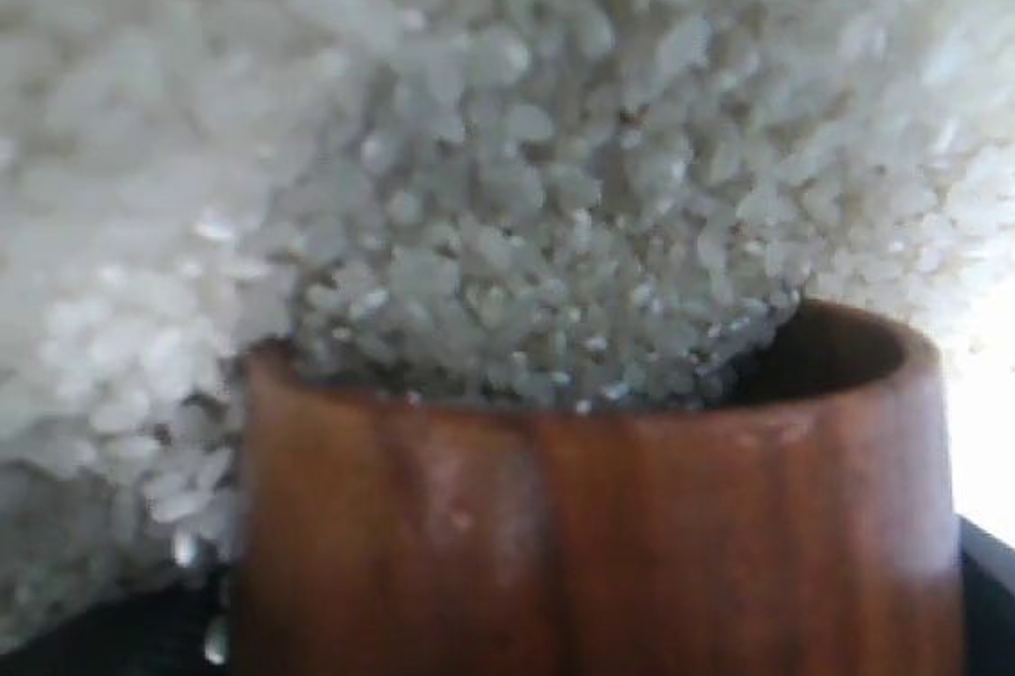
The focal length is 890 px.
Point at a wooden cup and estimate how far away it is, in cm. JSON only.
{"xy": [511, 619], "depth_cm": 6.8}
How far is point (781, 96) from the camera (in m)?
0.086
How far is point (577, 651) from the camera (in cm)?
6.8
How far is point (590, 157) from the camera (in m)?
0.081
